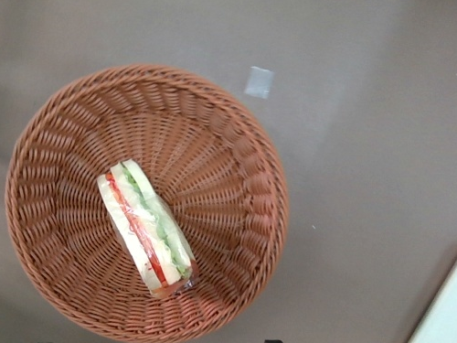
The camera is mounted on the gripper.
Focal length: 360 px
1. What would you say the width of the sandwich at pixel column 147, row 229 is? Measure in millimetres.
51 millimetres
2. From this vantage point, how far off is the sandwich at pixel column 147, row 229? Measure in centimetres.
33.3 centimetres
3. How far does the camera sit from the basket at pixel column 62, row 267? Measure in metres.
0.411 metres
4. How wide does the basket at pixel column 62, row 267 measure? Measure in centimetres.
29.2 centimetres
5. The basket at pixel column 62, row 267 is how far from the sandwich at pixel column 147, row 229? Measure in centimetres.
14.0 centimetres
